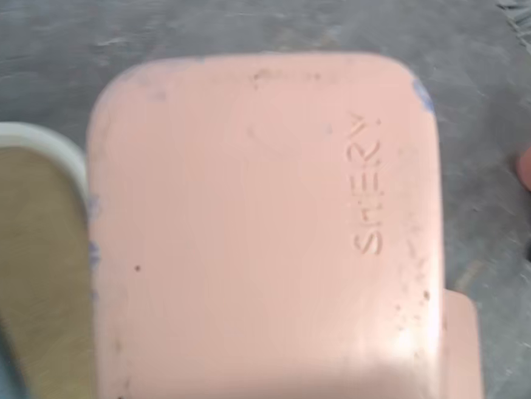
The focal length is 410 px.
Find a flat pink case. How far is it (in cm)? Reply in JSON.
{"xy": [267, 274], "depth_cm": 6.8}
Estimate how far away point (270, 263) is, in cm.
6.8
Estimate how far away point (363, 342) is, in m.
0.07
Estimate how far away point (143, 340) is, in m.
0.07
